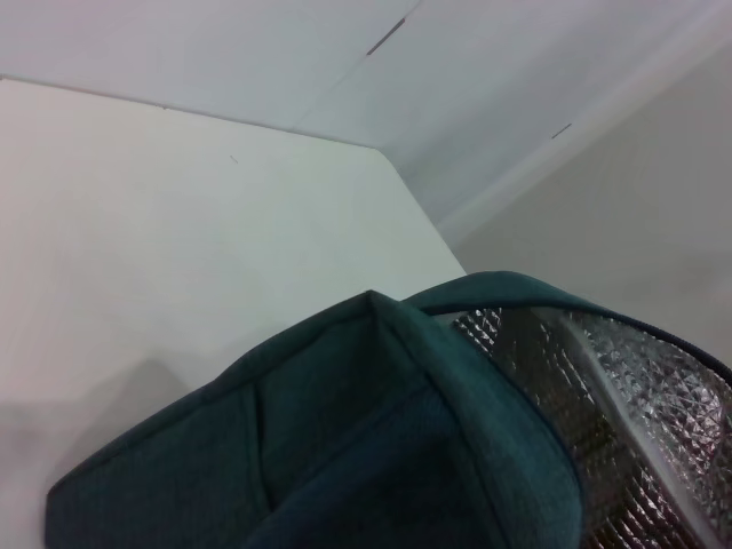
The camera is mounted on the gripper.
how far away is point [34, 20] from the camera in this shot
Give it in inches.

14.0 in

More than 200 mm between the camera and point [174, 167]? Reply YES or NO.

YES

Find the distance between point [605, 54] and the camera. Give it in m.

0.909 m

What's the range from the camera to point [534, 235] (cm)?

140.6 cm

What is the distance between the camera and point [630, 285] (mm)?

1376 mm

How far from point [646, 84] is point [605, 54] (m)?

0.318 m

